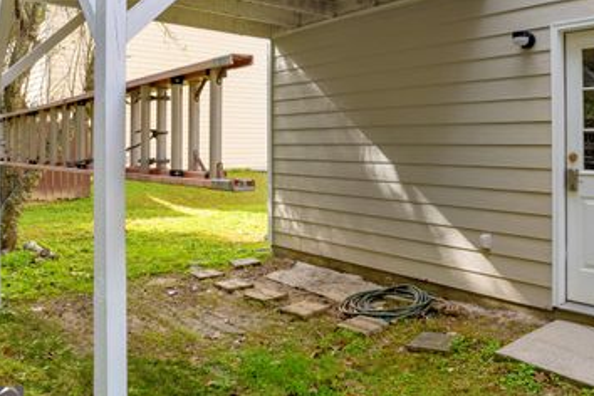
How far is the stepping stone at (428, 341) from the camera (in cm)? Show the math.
Endpoints: (408, 342), (454, 345)
Real span: about 29.3 cm
Apparent span = sqrt((454 - 408)^2 + (345 - 342)^2) = 46 px
Focal length: about 550 px
Depth = focal length * real span / apparent span = 550 * 29.3 / 46 = 350.3 cm
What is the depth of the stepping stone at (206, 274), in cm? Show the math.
Endpoints: (189, 270), (223, 275)
Real span: about 34.5 cm
Apparent span = sqrt((223 - 189)^2 + (275 - 270)^2) = 34 px
Depth = focal length * real span / apparent span = 550 * 34.5 / 34 = 558.1 cm
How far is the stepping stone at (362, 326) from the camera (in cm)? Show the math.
Endpoints: (339, 321), (382, 330)
Real span: about 31.6 cm
Apparent span = sqrt((382 - 339)^2 + (330 - 321)^2) = 44 px
Depth = focal length * real span / apparent span = 550 * 31.6 / 44 = 395.0 cm
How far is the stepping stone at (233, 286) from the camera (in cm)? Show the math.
Endpoints: (214, 285), (252, 282)
Real span: about 34.8 cm
Apparent span = sqrt((252 - 214)^2 + (285 - 282)^2) = 38 px
Depth = focal length * real span / apparent span = 550 * 34.8 / 38 = 503.7 cm
